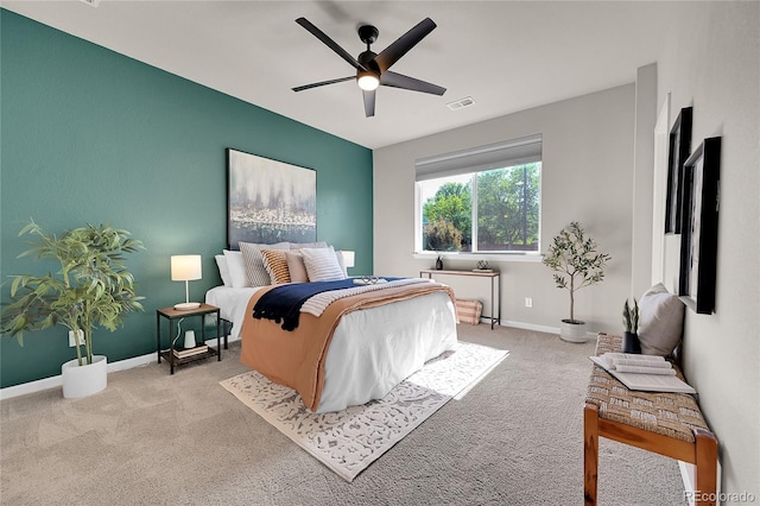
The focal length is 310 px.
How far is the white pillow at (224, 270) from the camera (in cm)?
340.8
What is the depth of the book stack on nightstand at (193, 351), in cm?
285.7
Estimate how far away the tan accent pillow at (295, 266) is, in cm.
339.3
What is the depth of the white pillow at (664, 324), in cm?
156.8
